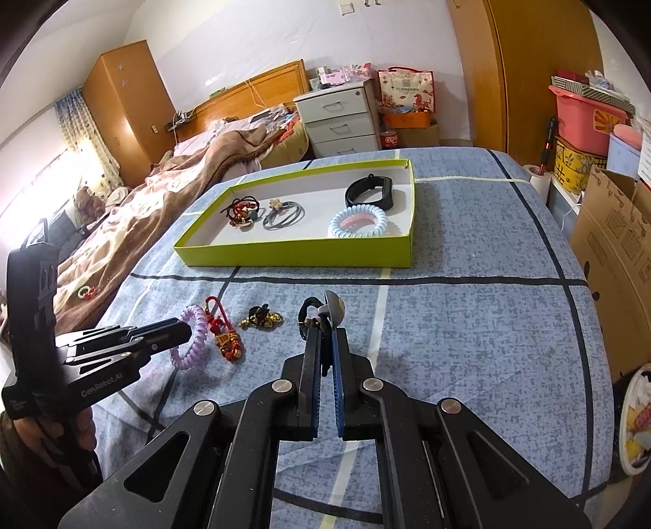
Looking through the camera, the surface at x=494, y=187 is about 23 centimetres away.
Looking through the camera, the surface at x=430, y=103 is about 116 centimetres away.
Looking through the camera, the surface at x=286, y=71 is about 130 centimetres away.
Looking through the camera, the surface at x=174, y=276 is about 29 centimetres away.
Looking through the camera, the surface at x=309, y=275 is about 22 centimetres away.
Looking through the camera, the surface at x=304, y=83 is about 133 centimetres away.
